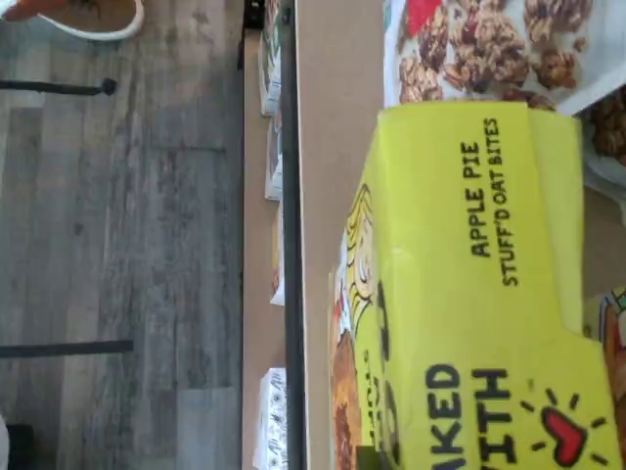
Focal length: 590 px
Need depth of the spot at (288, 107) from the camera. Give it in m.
~0.344m.
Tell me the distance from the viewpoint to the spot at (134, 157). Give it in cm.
~106.2cm.
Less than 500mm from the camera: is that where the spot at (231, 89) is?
No.
